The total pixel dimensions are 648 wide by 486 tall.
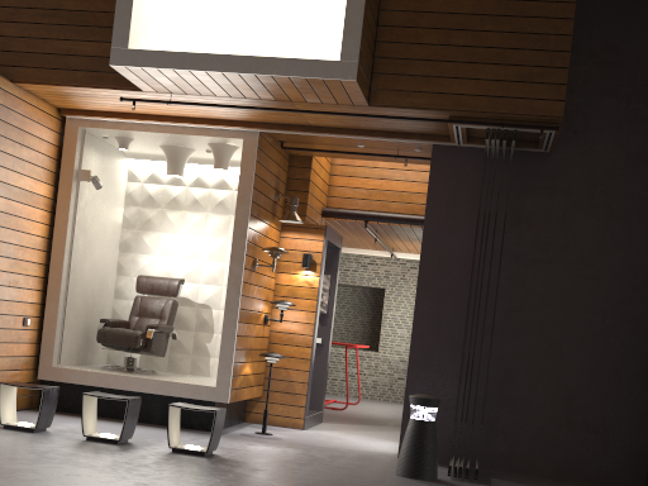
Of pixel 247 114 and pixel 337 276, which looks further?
pixel 337 276

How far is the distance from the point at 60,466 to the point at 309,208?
19.3 ft

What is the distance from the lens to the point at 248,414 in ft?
41.2

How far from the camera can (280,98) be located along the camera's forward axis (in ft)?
31.7

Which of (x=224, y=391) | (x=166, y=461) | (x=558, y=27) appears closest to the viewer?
(x=166, y=461)

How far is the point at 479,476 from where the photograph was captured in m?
9.96

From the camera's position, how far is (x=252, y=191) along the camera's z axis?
36.3ft

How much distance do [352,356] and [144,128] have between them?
9.89 metres

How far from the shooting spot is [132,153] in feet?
42.0

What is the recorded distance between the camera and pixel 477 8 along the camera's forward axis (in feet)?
31.5

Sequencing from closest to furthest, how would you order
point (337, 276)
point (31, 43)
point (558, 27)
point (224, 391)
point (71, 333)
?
point (558, 27) → point (31, 43) → point (224, 391) → point (71, 333) → point (337, 276)

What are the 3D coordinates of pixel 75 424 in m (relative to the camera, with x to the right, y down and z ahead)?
(-2.33, 1.70, 10.28)

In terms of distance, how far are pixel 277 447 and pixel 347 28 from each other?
155 inches

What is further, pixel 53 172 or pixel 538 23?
pixel 53 172

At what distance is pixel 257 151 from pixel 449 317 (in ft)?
8.13

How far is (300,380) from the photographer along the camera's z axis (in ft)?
41.1

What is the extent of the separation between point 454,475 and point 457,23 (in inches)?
149

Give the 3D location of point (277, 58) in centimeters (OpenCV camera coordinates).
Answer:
(-37, -142, 884)

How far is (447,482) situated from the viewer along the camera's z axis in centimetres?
923

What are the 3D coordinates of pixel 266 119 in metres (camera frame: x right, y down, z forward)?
(-0.55, -1.16, 10.73)

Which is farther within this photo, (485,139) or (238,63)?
(485,139)

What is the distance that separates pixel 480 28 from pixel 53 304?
496cm

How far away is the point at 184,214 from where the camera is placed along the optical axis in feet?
42.2
